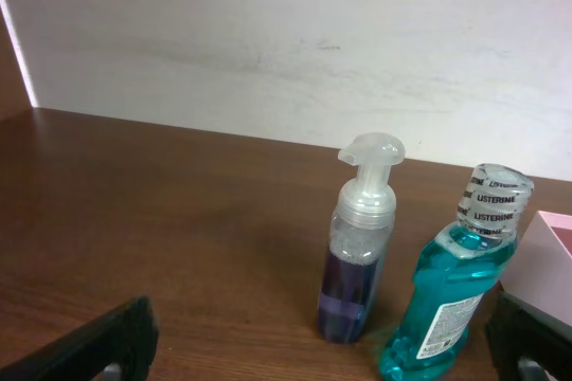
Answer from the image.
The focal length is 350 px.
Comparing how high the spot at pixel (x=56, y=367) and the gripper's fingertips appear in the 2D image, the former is lower.
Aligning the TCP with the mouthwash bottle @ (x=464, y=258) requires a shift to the right.
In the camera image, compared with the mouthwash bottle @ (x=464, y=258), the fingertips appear lower.
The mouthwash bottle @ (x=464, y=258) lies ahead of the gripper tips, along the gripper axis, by 86 millimetres.
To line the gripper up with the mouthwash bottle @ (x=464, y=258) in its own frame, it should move 79 millimetres right and 47 millimetres down.
